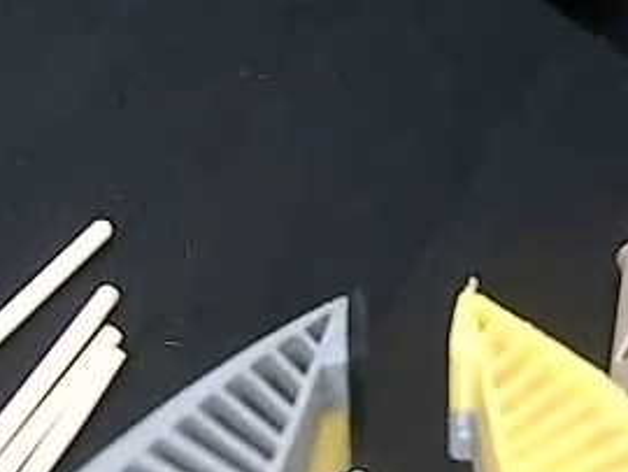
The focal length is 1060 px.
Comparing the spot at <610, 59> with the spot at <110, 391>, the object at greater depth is the spot at <610, 59>.
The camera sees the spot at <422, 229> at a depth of 30.7 cm.
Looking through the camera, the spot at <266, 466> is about 10.2 cm away.
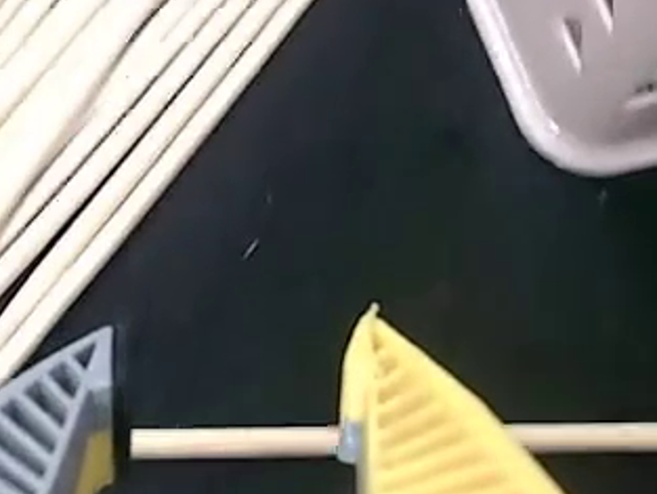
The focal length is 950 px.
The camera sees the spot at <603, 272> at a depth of 24.1 cm.
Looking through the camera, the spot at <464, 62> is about 25.7 cm away.
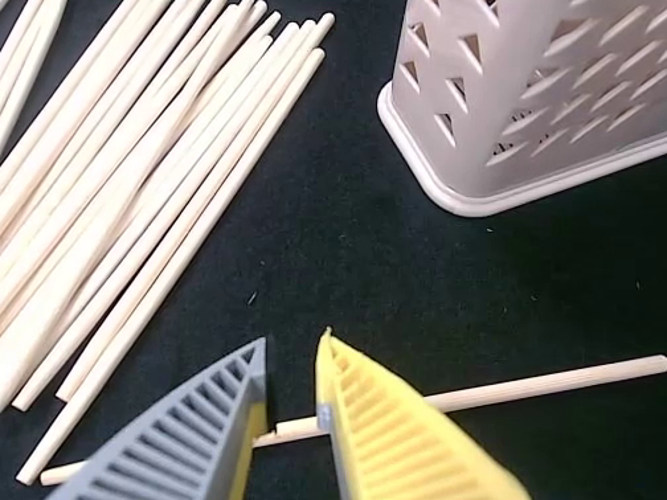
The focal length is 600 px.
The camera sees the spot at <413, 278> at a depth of 20.9 cm.
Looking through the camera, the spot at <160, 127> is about 22.7 cm away.
